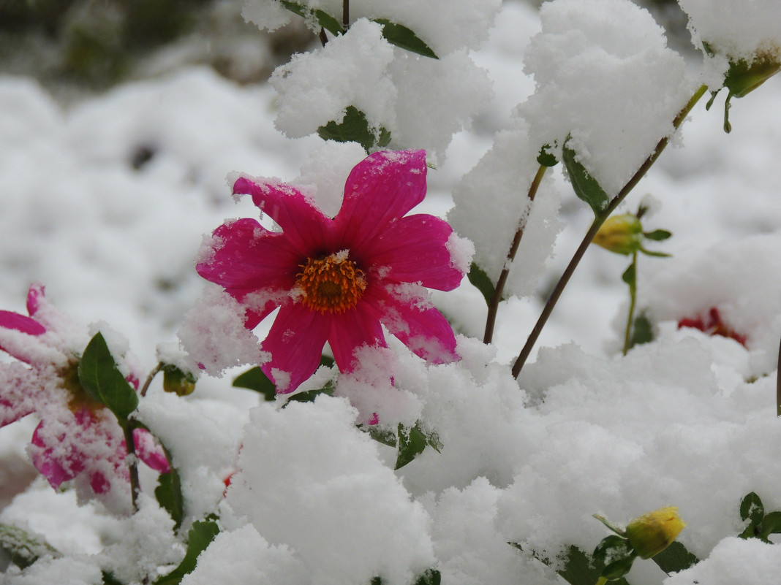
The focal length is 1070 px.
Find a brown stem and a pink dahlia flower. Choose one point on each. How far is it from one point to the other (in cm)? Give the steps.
Brown stem: at (594, 230), depth: about 34.8 cm
Pink dahlia flower: at (341, 267), depth: about 30.7 cm
Offset across the image: about 8.1 cm
Depth offset = 34.8 - 30.7 = 4.1 cm
Straight-line distance = sqrt(offset across the image^2 + depth offset^2) = sqrt(8.1^2 + 4.1^2) = 9.1 cm
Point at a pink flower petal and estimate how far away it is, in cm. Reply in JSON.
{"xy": [291, 215], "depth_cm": 29.3}
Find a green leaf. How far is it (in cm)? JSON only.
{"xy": [106, 379], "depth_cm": 35.1}
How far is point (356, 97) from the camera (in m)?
0.324
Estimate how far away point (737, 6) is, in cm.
31.0
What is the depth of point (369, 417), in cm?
29.0
